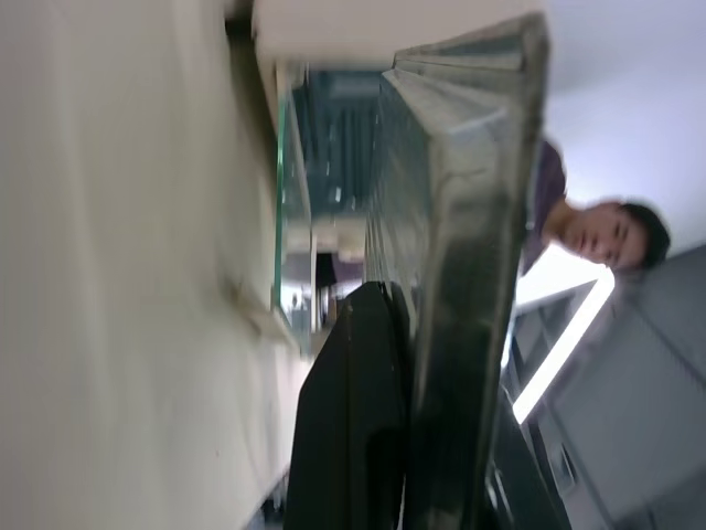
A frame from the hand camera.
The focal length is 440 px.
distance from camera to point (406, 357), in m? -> About 0.065 meters from the camera.
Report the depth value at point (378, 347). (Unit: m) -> Roughly 0.067 meters.
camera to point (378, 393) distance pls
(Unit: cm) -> Roughly 6.2 centimeters.
